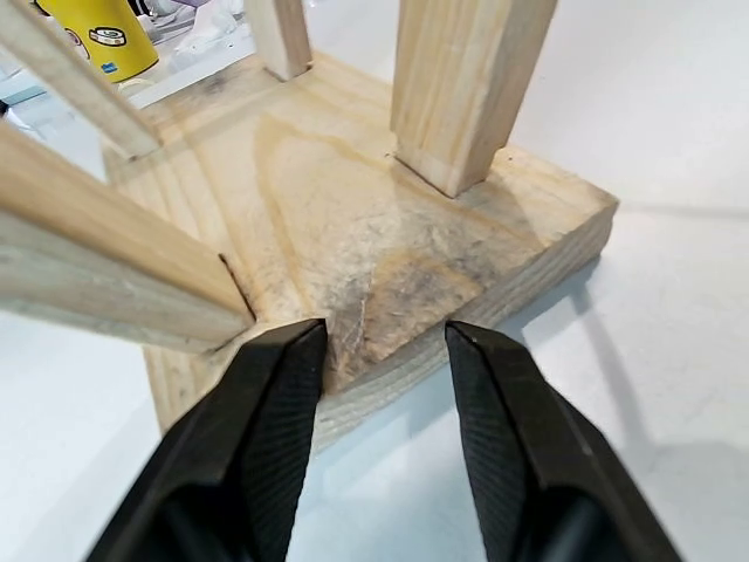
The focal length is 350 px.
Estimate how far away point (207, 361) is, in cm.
10.8
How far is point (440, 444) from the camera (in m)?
0.112
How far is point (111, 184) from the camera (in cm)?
18.1
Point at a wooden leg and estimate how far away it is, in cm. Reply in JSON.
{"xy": [466, 52], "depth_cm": 9.7}
